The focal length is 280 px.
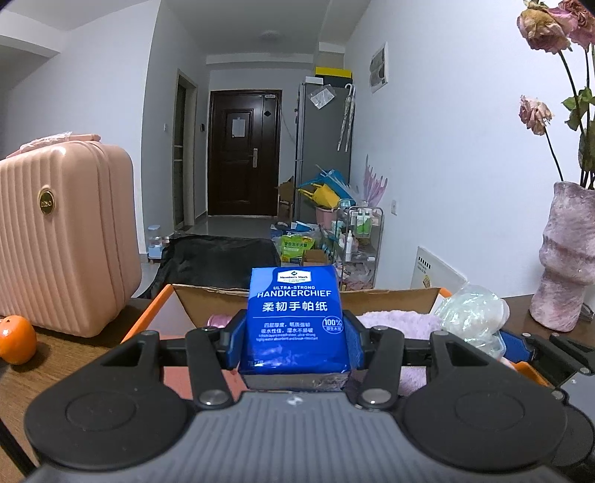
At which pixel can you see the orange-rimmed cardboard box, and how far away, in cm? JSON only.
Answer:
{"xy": [391, 297], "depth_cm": 31.3}

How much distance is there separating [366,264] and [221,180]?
3313 mm

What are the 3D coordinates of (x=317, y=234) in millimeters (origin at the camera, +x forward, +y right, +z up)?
(2637, 199, 133)

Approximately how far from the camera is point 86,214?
0.231 meters

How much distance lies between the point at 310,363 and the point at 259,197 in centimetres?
463.6

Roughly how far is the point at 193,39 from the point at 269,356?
13.847 ft

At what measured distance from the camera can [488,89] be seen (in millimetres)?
689

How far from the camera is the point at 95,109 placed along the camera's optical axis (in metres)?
1.934

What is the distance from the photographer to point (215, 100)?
403.3cm

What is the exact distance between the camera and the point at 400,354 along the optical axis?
0.081 metres

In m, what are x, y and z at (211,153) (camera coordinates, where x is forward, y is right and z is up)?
(4.318, -1.419, 1.589)

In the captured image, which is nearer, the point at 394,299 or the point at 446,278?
the point at 394,299

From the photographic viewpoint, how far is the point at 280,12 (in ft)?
7.613

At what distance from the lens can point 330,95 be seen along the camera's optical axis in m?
2.527

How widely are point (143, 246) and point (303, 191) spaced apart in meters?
1.669

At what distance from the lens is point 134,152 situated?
213.9 centimetres

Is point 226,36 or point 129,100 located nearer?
point 129,100

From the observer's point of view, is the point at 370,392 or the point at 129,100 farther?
the point at 129,100
